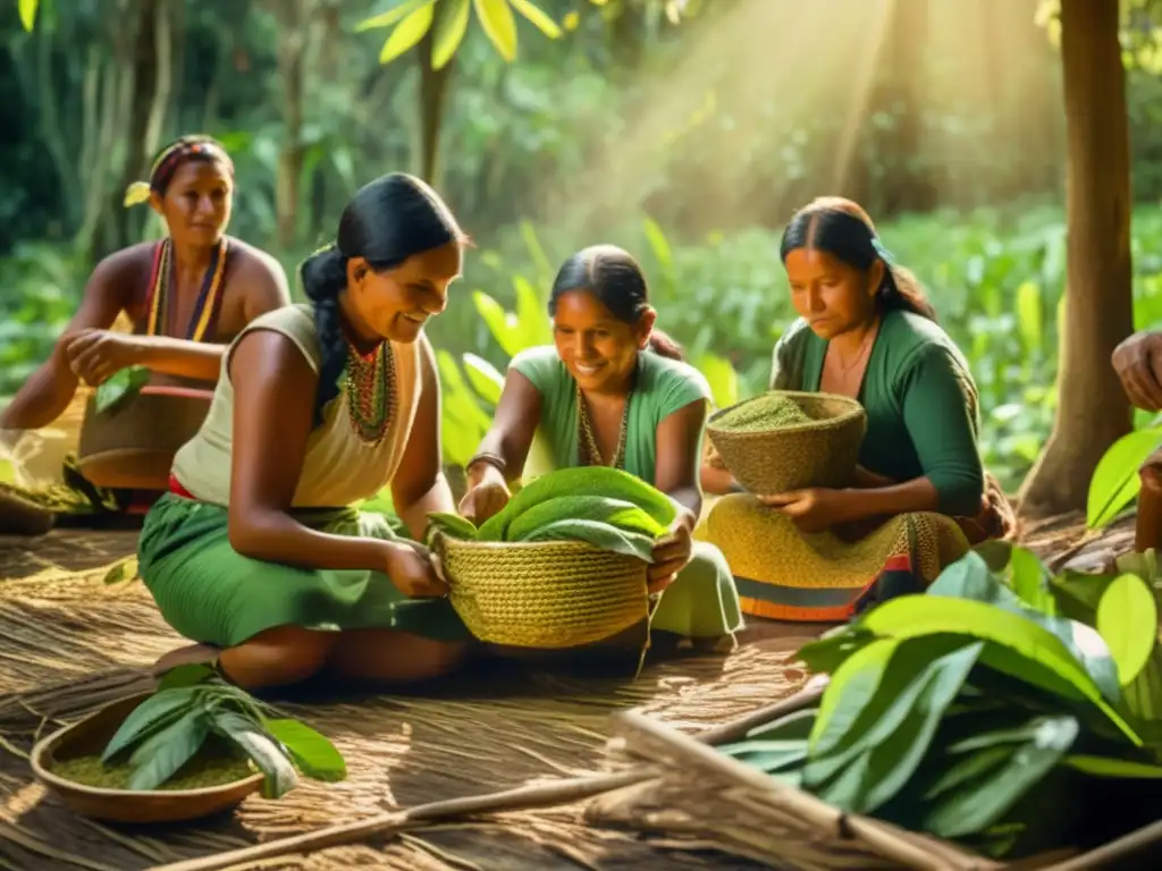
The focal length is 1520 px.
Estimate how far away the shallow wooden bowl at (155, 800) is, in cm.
248.2
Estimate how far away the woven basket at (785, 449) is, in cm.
356.2
